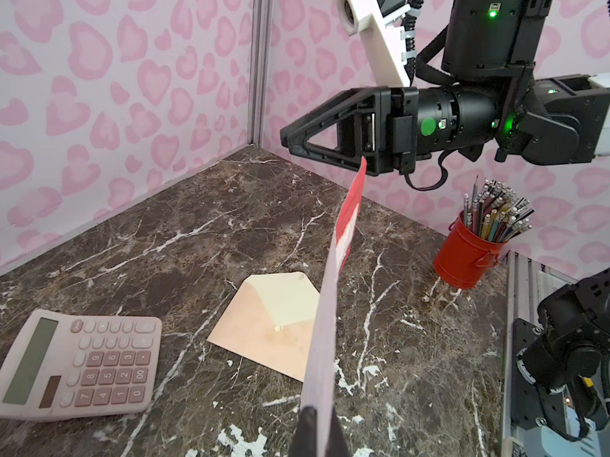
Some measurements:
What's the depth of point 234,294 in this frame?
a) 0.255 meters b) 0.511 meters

b) 0.511 meters

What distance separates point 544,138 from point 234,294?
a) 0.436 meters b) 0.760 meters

a) 0.436 meters

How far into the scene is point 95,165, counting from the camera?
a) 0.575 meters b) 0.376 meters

a) 0.575 meters

